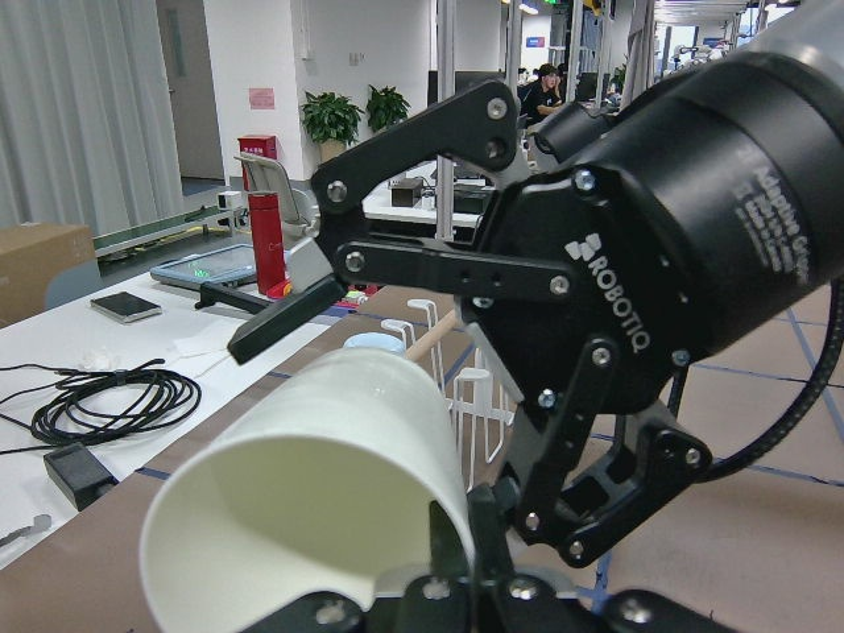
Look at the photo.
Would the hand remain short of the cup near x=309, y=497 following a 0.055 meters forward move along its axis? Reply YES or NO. NO
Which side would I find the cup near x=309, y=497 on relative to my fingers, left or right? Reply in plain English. Compared with the jaws, the cup near x=309, y=497 is off to the left.
